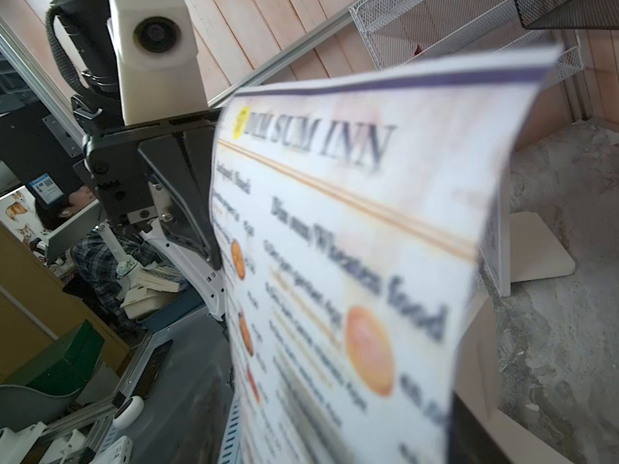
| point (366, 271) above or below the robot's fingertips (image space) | above |
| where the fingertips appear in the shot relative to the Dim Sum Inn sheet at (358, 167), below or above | below |
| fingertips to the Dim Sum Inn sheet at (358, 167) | 0.6 cm to the right, 6.4 cm up and 0.5 cm back |
